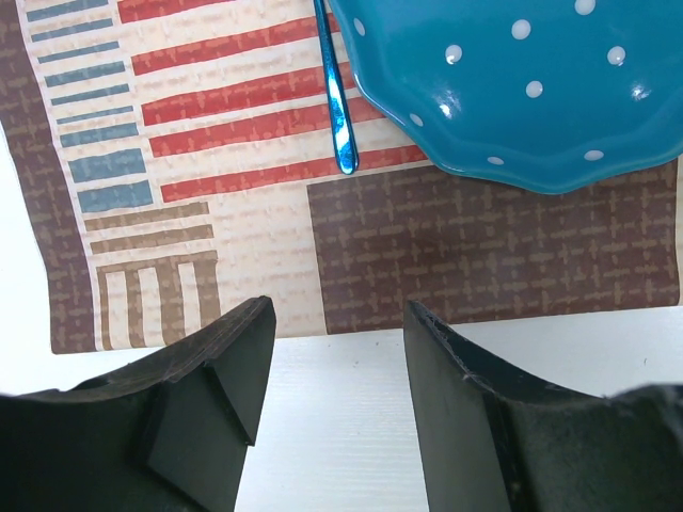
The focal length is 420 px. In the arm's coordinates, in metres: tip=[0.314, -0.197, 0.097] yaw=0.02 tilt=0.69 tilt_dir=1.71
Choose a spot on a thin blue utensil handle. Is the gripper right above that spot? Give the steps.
Thin blue utensil handle: pixel (336, 96)
Going straight down, the gripper lands at: (355, 259)
Offset right in the image ~ -0.009 m
Offset up in the image ~ 0.084 m
Image right, in the arm's axes = (cos(yaw), sin(yaw)) = (cos(0.02), sin(0.02)) = (1.000, 0.020)
Image up, in the arm's axes = (-sin(yaw), cos(yaw)) = (-0.020, 1.000)
Move = offset right * image right + offset up * image up = -0.009 * (1.000, 0.020) + 0.084 * (-0.020, 1.000) = (-0.011, 0.084) m
Goal = tip + move = (0.314, -0.197) + (-0.011, 0.084) = (0.303, -0.113) m
Distance to move = sqrt((-0.011)**2 + 0.084**2) = 0.085 m
Lined up (within 0.02 m)? 0.085 >= 0.02, so no
